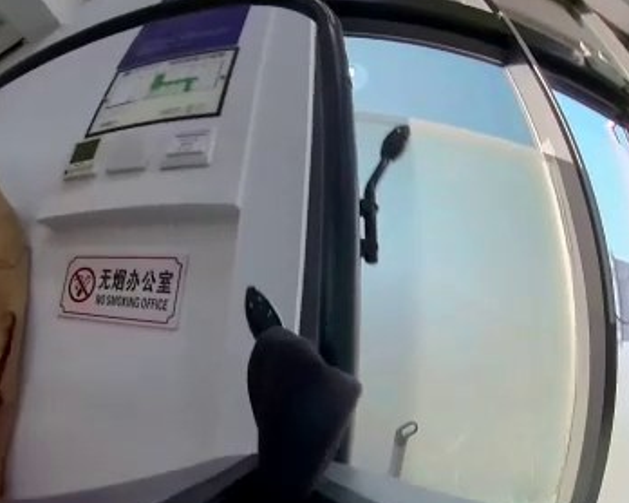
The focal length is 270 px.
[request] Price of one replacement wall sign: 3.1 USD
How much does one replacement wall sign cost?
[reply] One replacement wall sign costs 3.1 USD.
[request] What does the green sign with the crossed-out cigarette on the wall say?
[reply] The sign is white, and says "No Smoking Office".
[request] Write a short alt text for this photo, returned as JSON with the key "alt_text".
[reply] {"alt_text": "Dark gripper in front of a white office wall with a bilingual sign and a frosted glass panel"}
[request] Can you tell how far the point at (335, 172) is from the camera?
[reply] ~18.2 cm.
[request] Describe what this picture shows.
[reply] A wide-angle, tilted view shows a white wall with a no smoking sign, switches and a framed plan beside a dark-framed frosted glass panel, with a dark gripper in the foreground.
